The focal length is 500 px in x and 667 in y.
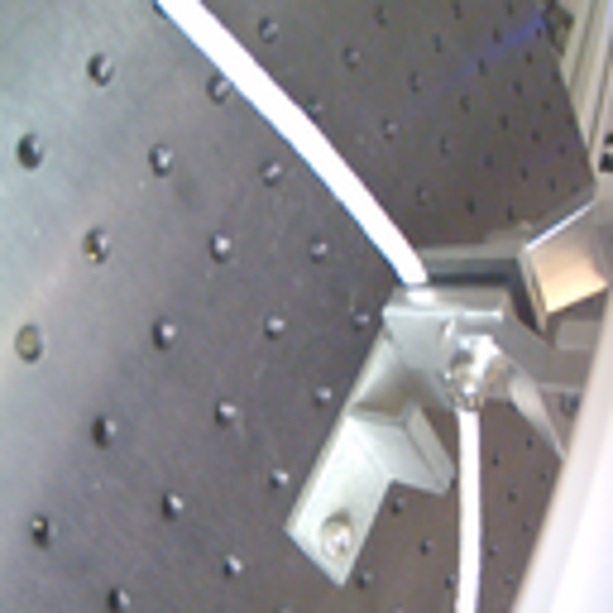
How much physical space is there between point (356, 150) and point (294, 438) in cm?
7.6

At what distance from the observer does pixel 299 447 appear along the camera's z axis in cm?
15.4

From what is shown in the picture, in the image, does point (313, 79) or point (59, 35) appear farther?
point (313, 79)

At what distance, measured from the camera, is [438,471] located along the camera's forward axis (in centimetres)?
15.2

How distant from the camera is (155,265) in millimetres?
127

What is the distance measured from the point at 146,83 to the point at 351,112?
7.4cm

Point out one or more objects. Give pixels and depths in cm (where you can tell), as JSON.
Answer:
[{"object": "cable", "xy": [328, 155]}, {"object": "clip", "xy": [395, 433], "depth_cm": 14.8}]

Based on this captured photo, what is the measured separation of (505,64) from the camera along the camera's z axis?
0.781 ft

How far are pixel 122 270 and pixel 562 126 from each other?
0.273 metres

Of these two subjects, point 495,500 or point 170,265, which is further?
point 495,500

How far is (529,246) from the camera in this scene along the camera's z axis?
118 mm

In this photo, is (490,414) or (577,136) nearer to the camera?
(490,414)

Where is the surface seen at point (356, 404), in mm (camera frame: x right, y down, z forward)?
(18, 24, 162)

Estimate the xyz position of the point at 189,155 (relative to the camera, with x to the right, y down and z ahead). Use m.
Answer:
(-0.031, -0.031, 0.133)

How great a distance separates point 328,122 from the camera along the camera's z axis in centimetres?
16.3

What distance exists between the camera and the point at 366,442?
166 millimetres

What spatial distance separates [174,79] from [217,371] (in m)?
0.062

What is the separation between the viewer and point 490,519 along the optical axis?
22.1 centimetres
